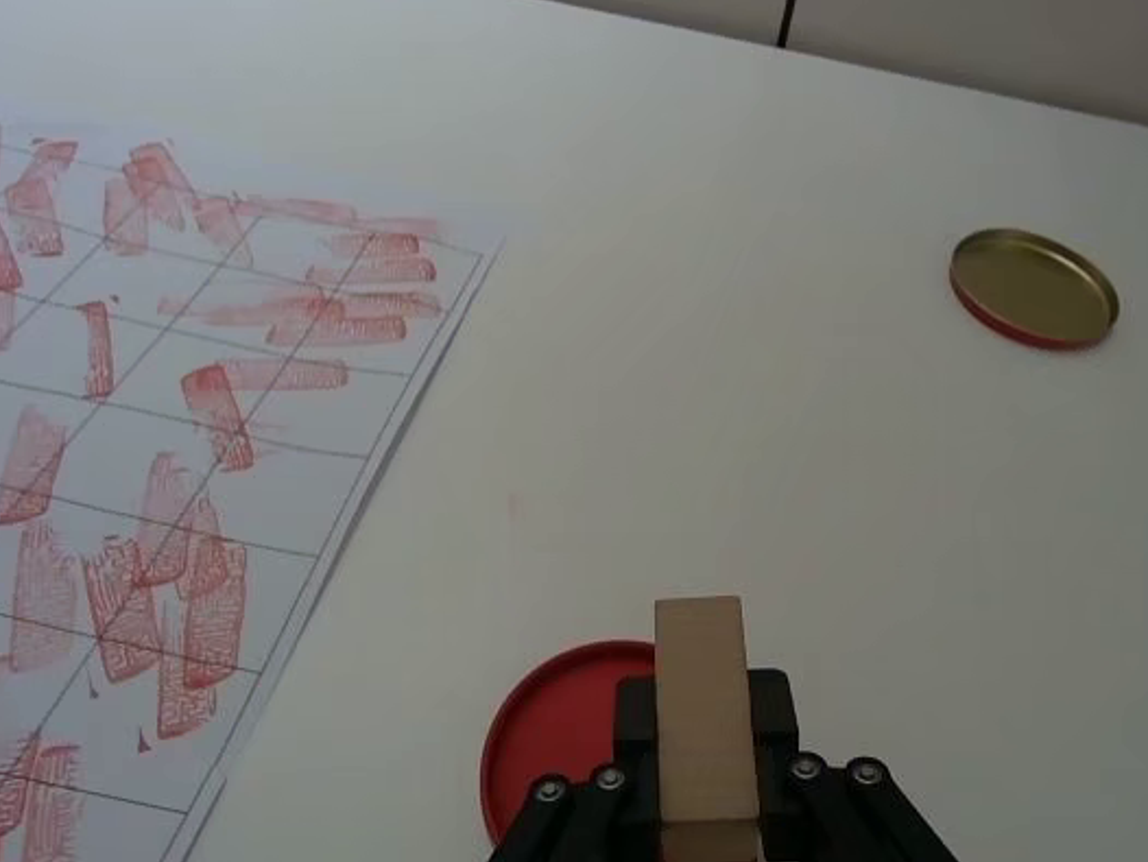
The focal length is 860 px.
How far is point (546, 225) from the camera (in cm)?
30.8
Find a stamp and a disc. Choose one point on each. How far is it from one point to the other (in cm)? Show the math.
Stamp: at (703, 657), depth ≈ 16.5 cm
Disc: at (1035, 289), depth ≈ 31.9 cm
Difference in the image plane ≈ 16.5 cm
Depth difference = 31.9 − 16.5 = 15.4 cm
Total distance = √(difference in the image plane² + depth difference²) = √(16.5² + 15.4²) = 22.6 cm
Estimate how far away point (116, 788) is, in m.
0.191
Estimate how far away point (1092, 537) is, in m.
0.265
